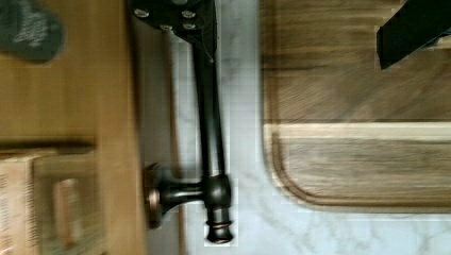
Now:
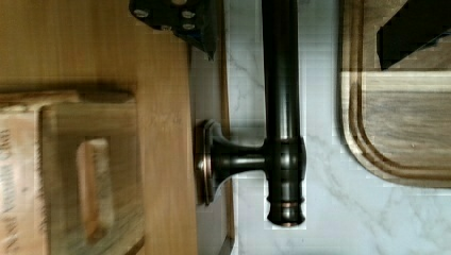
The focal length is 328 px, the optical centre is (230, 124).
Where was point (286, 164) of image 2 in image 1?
[217, 194]
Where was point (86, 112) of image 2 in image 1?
[62, 160]
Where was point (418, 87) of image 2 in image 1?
[321, 133]
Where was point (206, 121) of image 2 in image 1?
[155, 164]
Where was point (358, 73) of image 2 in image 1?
[277, 125]
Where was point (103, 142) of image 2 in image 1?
[73, 181]
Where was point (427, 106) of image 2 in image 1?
[329, 148]
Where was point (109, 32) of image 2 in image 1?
[80, 103]
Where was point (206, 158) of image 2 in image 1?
[156, 192]
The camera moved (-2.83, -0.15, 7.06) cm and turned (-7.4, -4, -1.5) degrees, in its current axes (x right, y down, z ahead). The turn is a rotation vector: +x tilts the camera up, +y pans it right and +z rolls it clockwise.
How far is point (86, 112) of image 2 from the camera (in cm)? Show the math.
In image 1: (62, 160)
Lens distortion: small
With the camera's turn undone = (62, 160) rotated by (7.4, 4, 1.5) degrees = (90, 113)
Disparity in x = 90 − 86 = 4 px, too small to triangulate
Estimated depth ≈ 12.7 cm
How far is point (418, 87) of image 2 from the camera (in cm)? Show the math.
In image 1: (321, 133)
Lens distortion: small
With the camera's turn undone = (321, 133) rotated by (7.4, 4, 1.5) degrees = (347, 93)
Disparity in x = 347 − 418 = -71 px
Pixels from centre = 347 − 230 = 117 px
Depth = (focal length × move right − pixels from centre × move ahead) ÷ disparity = (328 × (-2.83) − 117 × 7.06) ÷ (-71) = (-928.24 − 826.02) ÷ (-71) = -1754.26 ÷ (-71) = 24.7 cm
